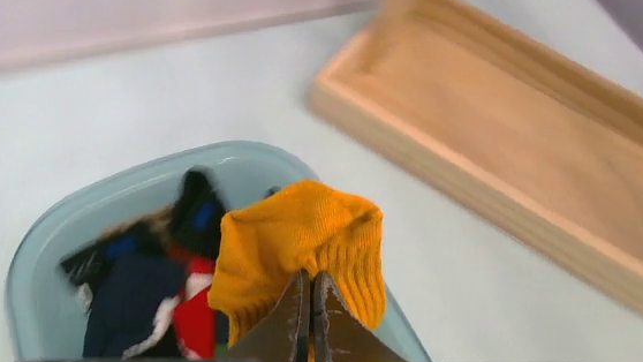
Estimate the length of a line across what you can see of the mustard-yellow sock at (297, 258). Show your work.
Physical size ≈ 5.7 cm
Edges: (216, 268), (379, 250)
Apparent size = √((379 − 216)² + (268 − 250)²) = 164 px
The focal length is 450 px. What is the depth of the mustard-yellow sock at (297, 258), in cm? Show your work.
Depth = focal length × physical size / apparent size = 450 × 5.7 / 164 = 15.6 cm
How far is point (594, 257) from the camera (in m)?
0.431
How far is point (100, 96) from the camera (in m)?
0.491
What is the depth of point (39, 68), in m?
0.503
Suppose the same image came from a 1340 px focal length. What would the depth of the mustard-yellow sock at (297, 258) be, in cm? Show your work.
Depth = focal length × physical size / apparent size = 1340 × 5.7 / 164 = 46.6 cm
